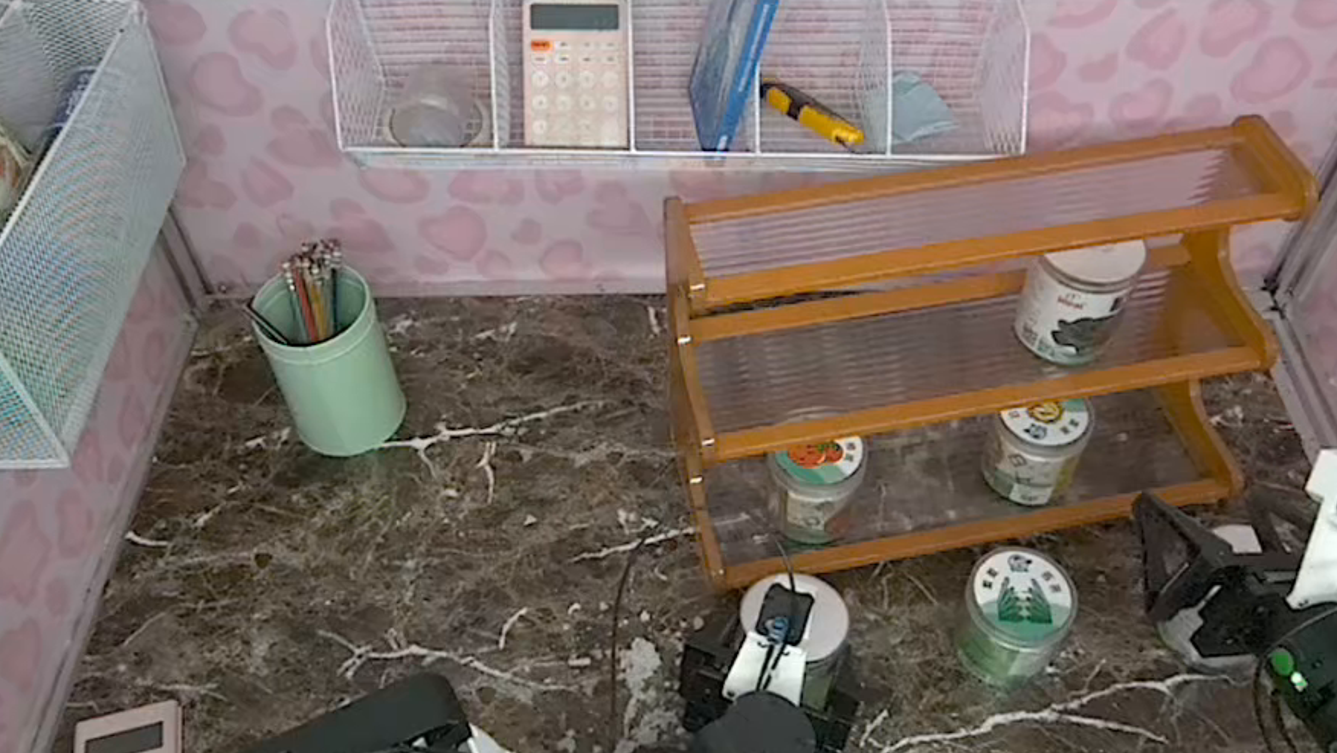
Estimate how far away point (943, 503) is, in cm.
106.1
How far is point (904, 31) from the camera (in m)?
1.010
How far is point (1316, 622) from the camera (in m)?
0.654
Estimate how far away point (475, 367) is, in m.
1.170
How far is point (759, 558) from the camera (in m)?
1.026
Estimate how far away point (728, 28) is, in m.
0.901
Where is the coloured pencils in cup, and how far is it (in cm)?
(312, 274), 100.2 cm
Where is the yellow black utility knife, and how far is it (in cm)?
(803, 112), 97.2 cm
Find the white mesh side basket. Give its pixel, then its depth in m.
(3, 370), 0.742 m
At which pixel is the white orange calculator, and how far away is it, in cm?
(576, 43), 95.3 cm
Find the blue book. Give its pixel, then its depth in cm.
(733, 40), 89.6 cm
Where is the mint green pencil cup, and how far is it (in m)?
(341, 394), 1.035 m
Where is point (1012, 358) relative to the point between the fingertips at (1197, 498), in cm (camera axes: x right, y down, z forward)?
-5.8, -9.7, 22.3
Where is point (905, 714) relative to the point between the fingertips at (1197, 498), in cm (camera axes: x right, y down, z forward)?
-15.9, 19.2, 17.1
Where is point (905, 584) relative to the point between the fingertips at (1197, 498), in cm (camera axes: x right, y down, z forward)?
-14.4, 10.1, 24.9
